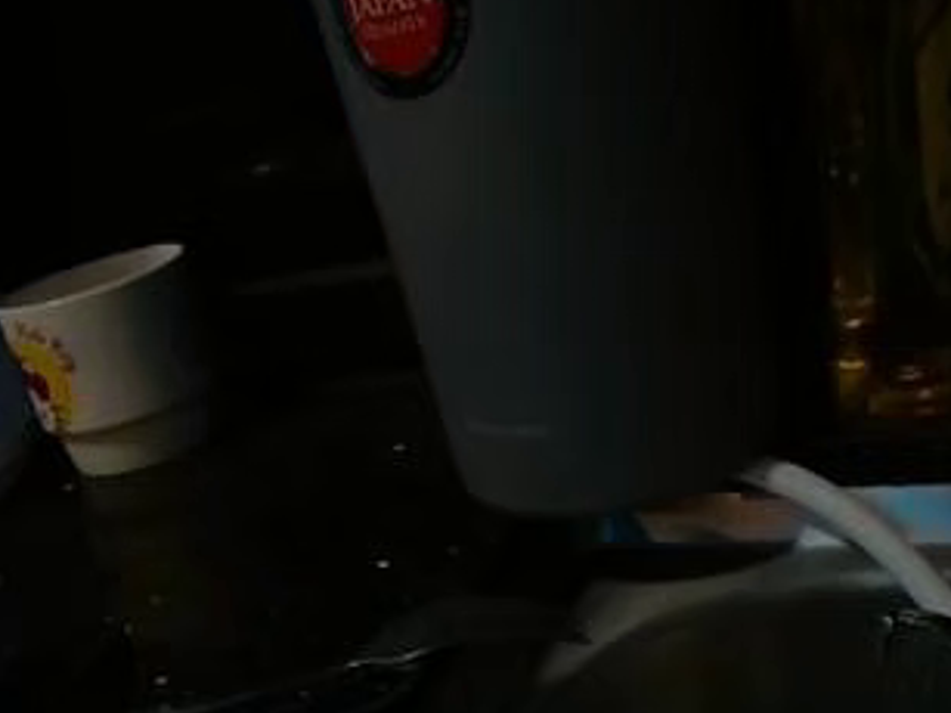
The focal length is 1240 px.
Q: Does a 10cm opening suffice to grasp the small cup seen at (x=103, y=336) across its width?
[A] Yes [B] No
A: [A] Yes
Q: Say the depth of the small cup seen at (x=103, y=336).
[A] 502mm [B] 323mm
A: [A] 502mm
